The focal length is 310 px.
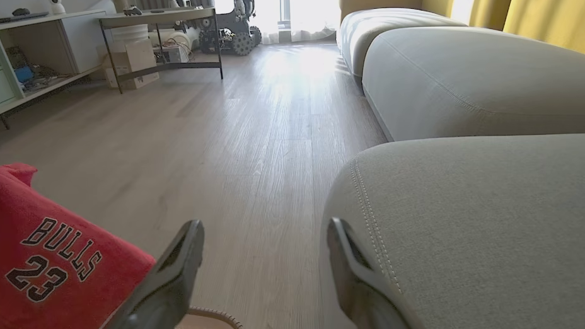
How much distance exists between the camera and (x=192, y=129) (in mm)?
1535

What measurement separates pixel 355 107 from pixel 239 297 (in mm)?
1280

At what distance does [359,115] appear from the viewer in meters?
1.613

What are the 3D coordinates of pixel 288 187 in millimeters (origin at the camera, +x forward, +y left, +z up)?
(1057, 15, -79)

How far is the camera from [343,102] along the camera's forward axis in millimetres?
1801

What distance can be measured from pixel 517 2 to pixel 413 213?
1.552 metres

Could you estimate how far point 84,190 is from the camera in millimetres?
1079

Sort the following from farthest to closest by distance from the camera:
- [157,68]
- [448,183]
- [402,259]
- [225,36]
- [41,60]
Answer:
[225,36] → [157,68] → [41,60] → [448,183] → [402,259]

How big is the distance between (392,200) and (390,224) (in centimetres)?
3.8

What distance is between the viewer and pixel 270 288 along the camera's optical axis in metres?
0.695

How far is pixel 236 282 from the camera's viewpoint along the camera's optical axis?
0.707 meters

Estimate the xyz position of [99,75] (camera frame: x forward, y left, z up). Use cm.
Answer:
(246.9, 158.3, 73.6)

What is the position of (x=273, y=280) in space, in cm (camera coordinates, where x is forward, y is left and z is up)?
(71.1, 4.5, -26.8)

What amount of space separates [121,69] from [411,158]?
2314 mm

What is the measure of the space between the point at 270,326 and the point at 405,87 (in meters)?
0.790

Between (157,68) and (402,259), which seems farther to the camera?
(157,68)

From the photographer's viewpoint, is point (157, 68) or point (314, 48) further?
point (314, 48)

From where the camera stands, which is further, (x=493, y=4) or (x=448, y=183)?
(x=493, y=4)

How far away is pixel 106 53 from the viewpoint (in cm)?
222.2

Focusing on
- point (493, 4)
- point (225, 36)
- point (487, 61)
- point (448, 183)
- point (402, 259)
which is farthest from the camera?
point (225, 36)

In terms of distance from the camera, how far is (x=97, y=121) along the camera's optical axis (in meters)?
1.697

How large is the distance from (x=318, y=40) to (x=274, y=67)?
54.48 inches

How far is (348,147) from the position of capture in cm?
130.5
